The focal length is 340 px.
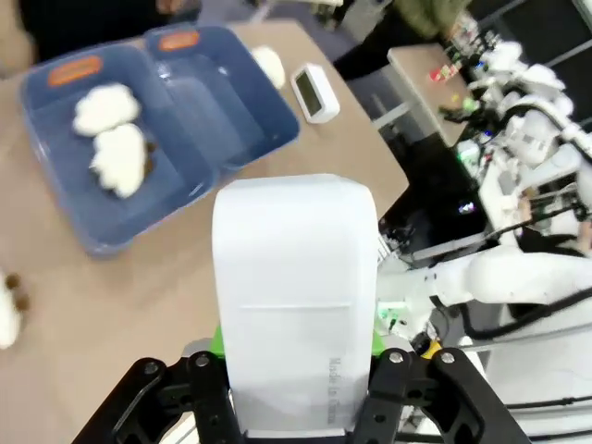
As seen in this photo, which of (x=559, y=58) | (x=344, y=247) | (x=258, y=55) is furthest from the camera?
(x=559, y=58)

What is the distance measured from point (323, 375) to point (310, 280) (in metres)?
0.033

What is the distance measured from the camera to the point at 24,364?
0.294 metres

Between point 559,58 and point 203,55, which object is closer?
point 203,55

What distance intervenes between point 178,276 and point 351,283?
0.417 metres

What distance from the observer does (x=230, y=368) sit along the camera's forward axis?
9.9 centimetres

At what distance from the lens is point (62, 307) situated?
350 millimetres

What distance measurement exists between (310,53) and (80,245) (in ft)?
2.476

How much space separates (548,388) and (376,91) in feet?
9.820

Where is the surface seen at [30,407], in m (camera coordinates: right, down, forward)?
(-0.333, 0.227, 0.280)

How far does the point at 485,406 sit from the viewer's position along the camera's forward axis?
0.252 ft

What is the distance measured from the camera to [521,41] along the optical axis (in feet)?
9.267

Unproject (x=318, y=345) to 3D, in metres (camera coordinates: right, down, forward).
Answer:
(0.007, 0.036, 0.097)

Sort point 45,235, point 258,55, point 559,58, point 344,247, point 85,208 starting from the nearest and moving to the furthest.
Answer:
1. point 344,247
2. point 45,235
3. point 85,208
4. point 258,55
5. point 559,58

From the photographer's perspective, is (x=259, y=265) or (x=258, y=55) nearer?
(x=259, y=265)

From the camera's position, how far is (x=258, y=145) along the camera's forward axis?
24.21 inches

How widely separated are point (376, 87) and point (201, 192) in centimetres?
298.5

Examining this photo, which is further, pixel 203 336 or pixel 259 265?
pixel 203 336

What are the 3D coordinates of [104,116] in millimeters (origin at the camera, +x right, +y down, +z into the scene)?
(-271, -157, 403)

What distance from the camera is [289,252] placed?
0.092 metres

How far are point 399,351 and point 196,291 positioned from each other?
40.8 cm

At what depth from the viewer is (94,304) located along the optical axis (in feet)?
1.242

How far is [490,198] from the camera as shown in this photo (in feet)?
5.555
